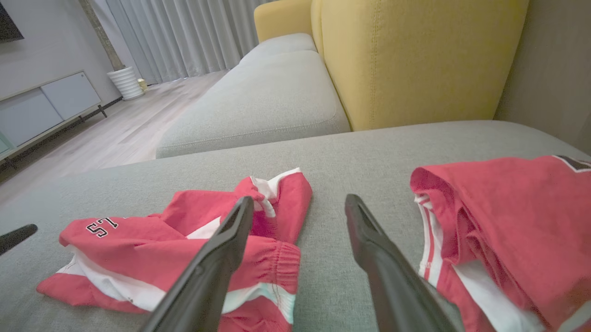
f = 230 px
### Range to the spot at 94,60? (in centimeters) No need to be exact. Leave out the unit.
268

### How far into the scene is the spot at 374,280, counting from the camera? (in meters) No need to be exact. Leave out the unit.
0.07

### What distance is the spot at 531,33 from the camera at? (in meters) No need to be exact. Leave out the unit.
0.39

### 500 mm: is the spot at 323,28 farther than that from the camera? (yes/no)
Yes

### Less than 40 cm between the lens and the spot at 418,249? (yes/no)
Yes

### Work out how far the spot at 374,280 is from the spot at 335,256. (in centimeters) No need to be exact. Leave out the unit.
14

